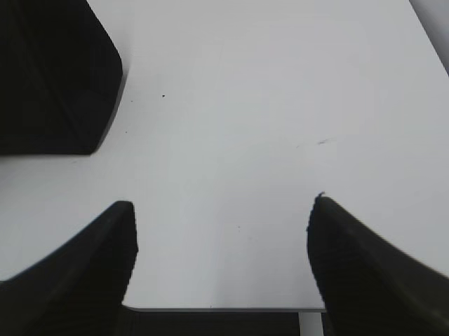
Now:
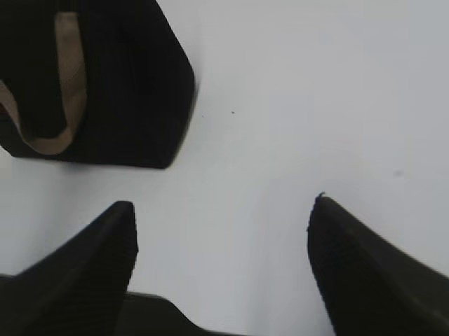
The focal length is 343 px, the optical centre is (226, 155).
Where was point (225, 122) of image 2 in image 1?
[156, 106]
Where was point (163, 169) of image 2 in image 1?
[88, 156]
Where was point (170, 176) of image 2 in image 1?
[98, 164]
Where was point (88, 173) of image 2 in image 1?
[2, 165]
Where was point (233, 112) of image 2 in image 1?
[164, 96]
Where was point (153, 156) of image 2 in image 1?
[75, 141]
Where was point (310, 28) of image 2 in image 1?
[239, 15]
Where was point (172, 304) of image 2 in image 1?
hidden
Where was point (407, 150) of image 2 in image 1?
[331, 125]
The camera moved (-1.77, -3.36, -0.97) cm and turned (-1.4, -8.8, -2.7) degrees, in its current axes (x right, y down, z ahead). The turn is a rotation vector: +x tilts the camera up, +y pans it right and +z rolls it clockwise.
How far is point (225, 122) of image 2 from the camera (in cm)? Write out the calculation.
Match in image 1: (156, 106)
Lens distortion: small
With the camera's turn undone = (156, 106) rotated by (1.4, 8.8, 2.7) degrees = (212, 96)
Parallax in y = 96 − 122 = -26 px
Pixels from centre = 96 − 155 = -59 px
Depth = (focal length × move down − pixels from centre × move ahead) ÷ parallax = (343 × (-3.36) − (-59) × (-0.97)) ÷ (-26) = (-1152.48 − 57.23) ÷ (-26) = -1209.71 ÷ (-26) = 46.5 cm
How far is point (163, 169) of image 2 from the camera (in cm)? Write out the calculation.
Match in image 1: (88, 156)
Lens distortion: small
With the camera's turn undone = (88, 156) rotated by (1.4, 8.8, 2.7) degrees = (146, 143)
Parallax in y = 143 − 169 = -26 px
Pixels from centre = 143 − 155 = -12 px
Depth = (focal length × move down − pixels from centre × move ahead) ÷ parallax = (343 × (-3.36) − (-12) × (-0.97)) ÷ (-26) = (-1152.48 − 11.64) ÷ (-26) = -1164.12 ÷ (-26) = 44.8 cm
